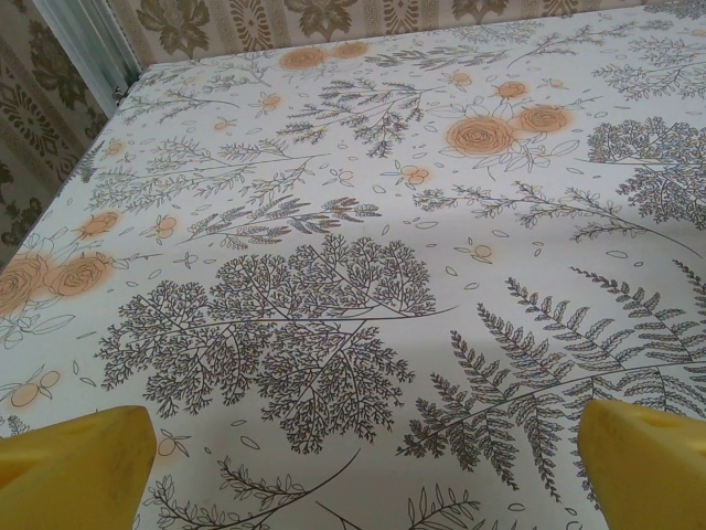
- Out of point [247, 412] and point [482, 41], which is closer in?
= point [247, 412]
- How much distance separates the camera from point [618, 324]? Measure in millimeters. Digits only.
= 172
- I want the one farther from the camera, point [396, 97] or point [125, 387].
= point [396, 97]
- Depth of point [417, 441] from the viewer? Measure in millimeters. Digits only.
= 154
